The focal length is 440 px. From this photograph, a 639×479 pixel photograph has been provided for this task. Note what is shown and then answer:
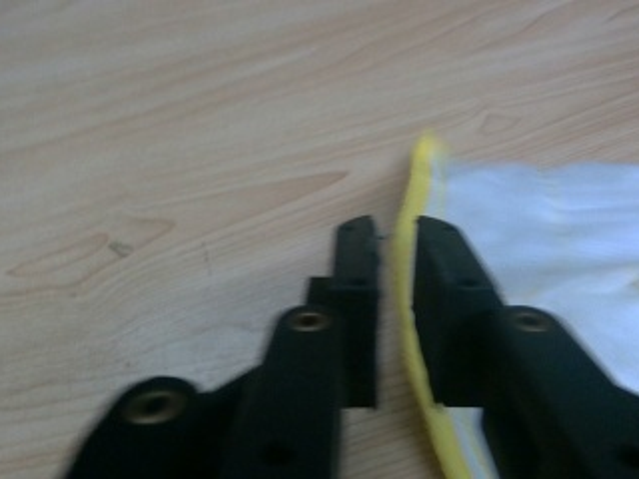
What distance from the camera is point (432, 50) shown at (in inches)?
8.58

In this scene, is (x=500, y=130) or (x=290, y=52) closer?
(x=500, y=130)

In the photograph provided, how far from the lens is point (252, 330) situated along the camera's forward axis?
0.498 feet

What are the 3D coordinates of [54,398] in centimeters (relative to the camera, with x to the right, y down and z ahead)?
(-8.5, 5.1, 14.6)

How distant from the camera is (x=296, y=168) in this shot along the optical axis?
0.610ft

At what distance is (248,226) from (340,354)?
4.44 inches

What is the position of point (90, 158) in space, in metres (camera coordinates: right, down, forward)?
(-0.100, -0.035, 0.197)

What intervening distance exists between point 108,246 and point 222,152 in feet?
0.20

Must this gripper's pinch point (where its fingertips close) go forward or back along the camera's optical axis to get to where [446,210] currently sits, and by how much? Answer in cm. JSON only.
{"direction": "forward", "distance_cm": 5.7}

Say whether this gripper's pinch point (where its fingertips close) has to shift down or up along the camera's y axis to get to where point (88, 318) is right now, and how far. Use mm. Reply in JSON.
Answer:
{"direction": "down", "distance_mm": 20}

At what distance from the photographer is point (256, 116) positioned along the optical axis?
20.3 centimetres

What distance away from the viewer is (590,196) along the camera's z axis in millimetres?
167

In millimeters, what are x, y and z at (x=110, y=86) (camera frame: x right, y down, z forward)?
(-102, -75, 221)

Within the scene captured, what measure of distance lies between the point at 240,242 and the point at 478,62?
148 mm

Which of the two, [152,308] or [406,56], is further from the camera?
[406,56]

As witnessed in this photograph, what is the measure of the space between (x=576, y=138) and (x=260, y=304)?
15.3cm

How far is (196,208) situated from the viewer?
0.589 ft

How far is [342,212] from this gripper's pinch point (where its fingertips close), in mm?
64

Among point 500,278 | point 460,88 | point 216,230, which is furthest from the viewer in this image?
point 460,88

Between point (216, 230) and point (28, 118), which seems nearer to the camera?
point (216, 230)

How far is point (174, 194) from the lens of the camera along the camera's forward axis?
184 millimetres

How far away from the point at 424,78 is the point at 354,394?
17.2 centimetres

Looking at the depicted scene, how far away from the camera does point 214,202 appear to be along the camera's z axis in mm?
180

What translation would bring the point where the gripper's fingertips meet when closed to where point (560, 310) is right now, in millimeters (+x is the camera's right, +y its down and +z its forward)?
(66, 17, 33)

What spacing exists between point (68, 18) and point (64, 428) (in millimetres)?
221

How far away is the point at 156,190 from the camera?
186 mm

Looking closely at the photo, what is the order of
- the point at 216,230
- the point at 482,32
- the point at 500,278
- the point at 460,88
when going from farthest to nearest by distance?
the point at 482,32 → the point at 460,88 → the point at 216,230 → the point at 500,278
